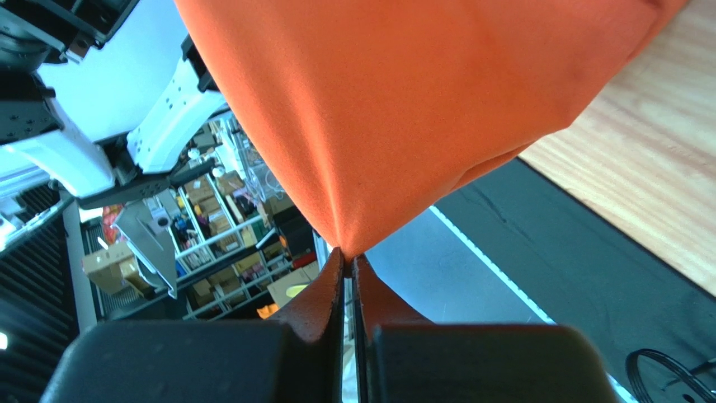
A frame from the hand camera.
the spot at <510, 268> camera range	33cm
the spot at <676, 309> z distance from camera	22cm
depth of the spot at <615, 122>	20cm
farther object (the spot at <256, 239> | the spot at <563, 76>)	the spot at <256, 239>
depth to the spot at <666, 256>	21cm
